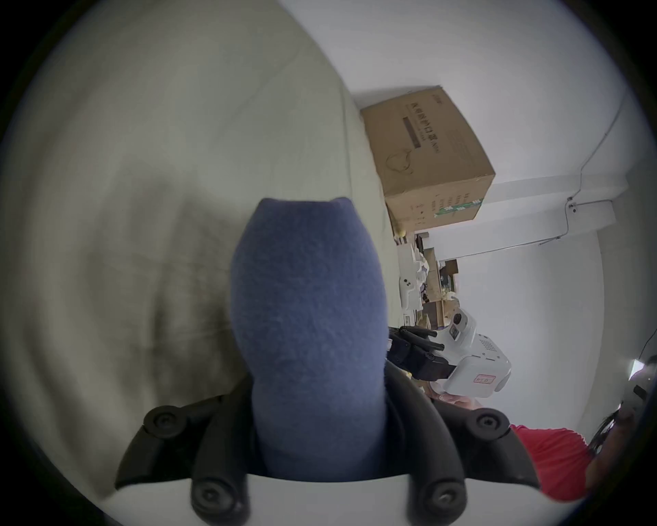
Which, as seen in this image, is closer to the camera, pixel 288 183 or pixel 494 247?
pixel 288 183

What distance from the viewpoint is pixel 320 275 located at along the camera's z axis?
6.2 cm

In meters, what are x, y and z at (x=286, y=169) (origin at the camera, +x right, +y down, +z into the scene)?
(-0.040, -0.090, 0.169)

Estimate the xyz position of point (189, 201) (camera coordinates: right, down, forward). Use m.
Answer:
(-0.076, -0.034, 0.084)

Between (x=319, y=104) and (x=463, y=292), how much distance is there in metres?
3.28

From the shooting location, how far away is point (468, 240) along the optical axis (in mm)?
2531

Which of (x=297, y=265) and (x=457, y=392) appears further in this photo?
(x=457, y=392)

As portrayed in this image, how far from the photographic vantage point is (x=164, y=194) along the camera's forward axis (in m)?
0.07

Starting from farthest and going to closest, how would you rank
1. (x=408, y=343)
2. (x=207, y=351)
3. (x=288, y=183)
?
(x=408, y=343)
(x=288, y=183)
(x=207, y=351)

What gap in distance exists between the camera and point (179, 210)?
7.9 cm

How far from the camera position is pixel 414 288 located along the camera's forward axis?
0.72 m

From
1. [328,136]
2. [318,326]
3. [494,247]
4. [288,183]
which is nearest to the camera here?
[318,326]

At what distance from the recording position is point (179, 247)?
79mm

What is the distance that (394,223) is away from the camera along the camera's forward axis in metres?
0.90

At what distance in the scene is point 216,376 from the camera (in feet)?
0.26

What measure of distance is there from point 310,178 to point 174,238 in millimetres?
165

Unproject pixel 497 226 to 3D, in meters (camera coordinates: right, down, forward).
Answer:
(2.684, -0.601, 2.301)

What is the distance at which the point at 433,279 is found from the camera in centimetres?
167.0

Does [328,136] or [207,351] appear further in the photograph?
[328,136]

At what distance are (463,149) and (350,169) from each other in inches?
24.74

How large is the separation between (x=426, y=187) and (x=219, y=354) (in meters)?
0.80

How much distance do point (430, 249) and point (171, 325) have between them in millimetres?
1938
